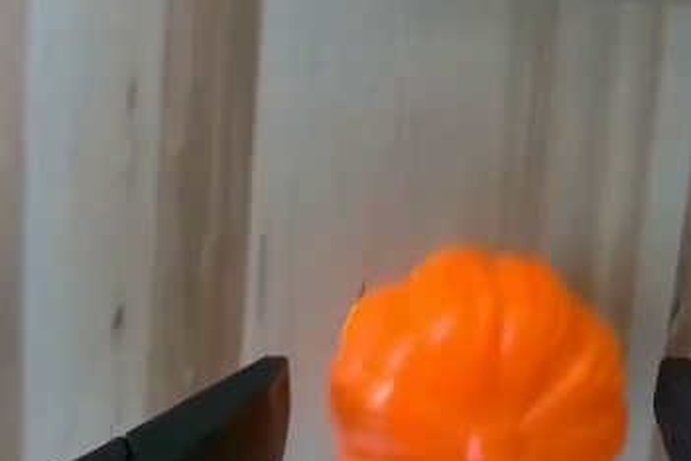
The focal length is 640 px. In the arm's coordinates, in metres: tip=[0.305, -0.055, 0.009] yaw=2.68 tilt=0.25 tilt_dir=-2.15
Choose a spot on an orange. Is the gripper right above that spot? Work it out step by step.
Orange: pixel (479, 398)
Spot straight below the gripper: (489, 393)
Offset right in the image ≈ -0.003 m
Offset up in the image ≈ 0.002 m
Image right, in the arm's axes = (cos(yaw), sin(yaw)) = (cos(2.68), sin(2.68)) = (-0.895, 0.445)
Image up, in the arm's axes = (-sin(yaw), cos(yaw)) = (-0.445, -0.895)
Move = offset right × image right + offset up × image up = -0.003 × (-0.895, 0.445) + 0.002 × (-0.445, -0.895) = (0.002, -0.003) m
New position = tip + move = (0.305, -0.055) + (0.002, -0.003) = (0.307, -0.058) m
Length of the move = √(0.002² + (-0.003)²) = 0.004 m
Lined up (within 0.02 m)? 0.004 < 0.02, so yes
